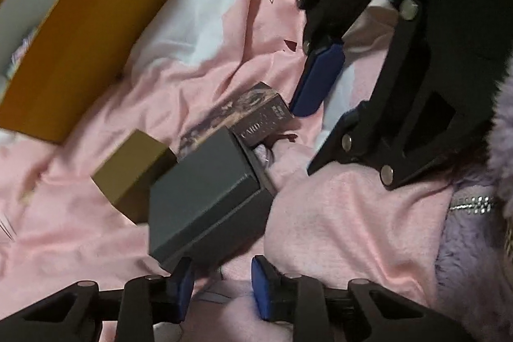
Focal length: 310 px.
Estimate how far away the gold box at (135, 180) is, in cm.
22.6
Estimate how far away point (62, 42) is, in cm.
22.8
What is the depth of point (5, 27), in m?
0.309
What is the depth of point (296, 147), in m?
0.205
